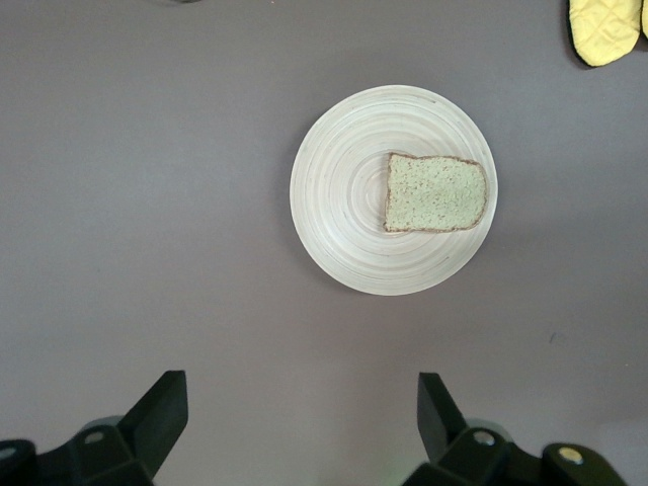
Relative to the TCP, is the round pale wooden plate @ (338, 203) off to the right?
Yes.
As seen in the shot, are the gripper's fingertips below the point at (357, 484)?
No.
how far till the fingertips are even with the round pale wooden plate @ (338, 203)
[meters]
0.44 meters.
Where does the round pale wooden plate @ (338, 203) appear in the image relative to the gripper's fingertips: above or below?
Above.
